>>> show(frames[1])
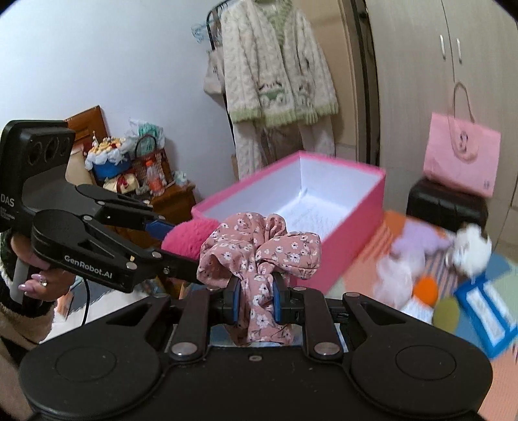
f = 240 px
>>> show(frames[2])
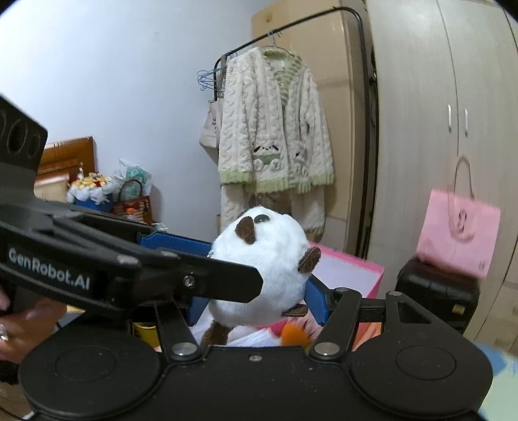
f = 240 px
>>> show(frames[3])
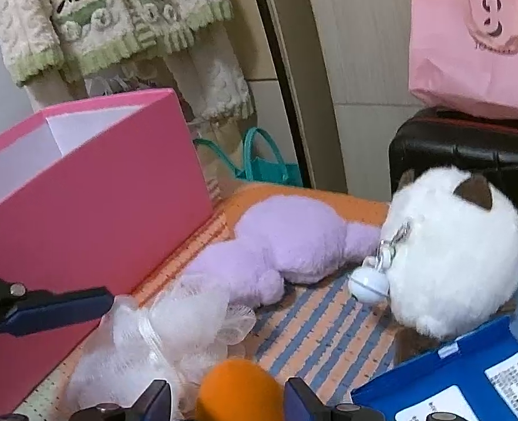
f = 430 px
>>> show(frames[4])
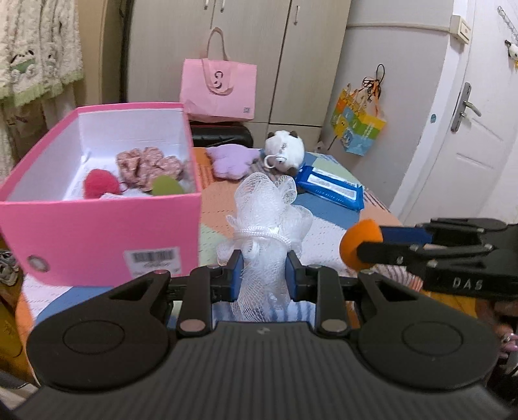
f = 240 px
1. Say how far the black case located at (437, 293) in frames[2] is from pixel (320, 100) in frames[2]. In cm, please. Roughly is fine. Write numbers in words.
one hundred three centimetres
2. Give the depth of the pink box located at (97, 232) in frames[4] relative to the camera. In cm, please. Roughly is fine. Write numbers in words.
sixteen centimetres
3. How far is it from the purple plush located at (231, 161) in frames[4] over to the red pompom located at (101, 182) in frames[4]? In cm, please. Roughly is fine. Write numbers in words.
twenty-one centimetres
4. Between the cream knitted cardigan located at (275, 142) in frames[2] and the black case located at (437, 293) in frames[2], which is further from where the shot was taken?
the cream knitted cardigan
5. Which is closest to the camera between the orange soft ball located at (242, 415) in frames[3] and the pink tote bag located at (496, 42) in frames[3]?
the orange soft ball
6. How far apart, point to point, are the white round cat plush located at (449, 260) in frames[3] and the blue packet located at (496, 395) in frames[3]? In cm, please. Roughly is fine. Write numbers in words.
six centimetres
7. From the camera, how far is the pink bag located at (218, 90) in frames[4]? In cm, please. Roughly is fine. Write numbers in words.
ninety-one centimetres
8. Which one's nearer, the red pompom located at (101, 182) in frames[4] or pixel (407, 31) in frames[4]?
the red pompom located at (101, 182) in frames[4]
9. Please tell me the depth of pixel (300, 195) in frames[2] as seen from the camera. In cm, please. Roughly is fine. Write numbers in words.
one hundred twenty-two centimetres
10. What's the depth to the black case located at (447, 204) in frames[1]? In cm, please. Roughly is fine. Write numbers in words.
sixty-seven centimetres
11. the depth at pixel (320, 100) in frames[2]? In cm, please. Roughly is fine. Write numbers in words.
one hundred nine centimetres
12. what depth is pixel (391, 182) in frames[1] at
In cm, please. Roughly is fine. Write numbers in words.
one hundred one centimetres
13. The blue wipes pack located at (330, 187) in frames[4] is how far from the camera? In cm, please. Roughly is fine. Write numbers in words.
forty-one centimetres
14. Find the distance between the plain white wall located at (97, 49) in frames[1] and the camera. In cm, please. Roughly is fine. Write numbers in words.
eighty-six centimetres
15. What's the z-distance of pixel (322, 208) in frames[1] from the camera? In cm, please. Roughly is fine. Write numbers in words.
fifty-one centimetres
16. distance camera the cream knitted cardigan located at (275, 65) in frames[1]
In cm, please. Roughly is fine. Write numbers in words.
eighty-five centimetres
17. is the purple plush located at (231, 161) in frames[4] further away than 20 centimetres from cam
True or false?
true
